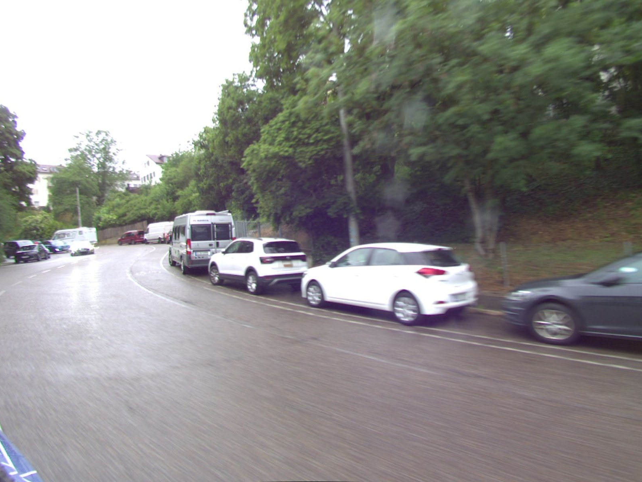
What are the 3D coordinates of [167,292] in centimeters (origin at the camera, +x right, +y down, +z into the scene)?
(-465, 151, 1201)

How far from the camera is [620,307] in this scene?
5.46 meters

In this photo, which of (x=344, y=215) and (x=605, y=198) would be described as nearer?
(x=344, y=215)

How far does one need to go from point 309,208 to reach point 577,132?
314 inches

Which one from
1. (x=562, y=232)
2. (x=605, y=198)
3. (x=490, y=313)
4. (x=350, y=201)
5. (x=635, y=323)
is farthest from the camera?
(x=605, y=198)

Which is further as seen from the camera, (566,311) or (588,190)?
(588,190)

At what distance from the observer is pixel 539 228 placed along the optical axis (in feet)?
49.7

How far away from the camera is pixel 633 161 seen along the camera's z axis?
16.2m

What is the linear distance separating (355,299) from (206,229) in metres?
9.53

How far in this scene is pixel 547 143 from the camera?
8.04 m

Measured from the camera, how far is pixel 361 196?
590 inches

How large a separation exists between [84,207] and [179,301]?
71.1 metres

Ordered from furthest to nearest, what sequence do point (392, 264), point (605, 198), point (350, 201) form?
1. point (605, 198)
2. point (350, 201)
3. point (392, 264)

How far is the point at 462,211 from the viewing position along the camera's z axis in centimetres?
1851

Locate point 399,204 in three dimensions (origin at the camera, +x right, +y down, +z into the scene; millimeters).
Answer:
(4097, -1843, 21013)

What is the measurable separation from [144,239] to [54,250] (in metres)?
10.0

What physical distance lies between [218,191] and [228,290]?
973 inches

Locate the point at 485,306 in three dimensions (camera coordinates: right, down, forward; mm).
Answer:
(3464, 1343, 8522)

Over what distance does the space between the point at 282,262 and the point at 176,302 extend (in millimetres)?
2968

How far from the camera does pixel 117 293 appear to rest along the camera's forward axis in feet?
39.1

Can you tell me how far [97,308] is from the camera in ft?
30.2

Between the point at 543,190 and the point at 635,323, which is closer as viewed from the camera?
the point at 635,323

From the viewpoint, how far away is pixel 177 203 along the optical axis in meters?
58.2
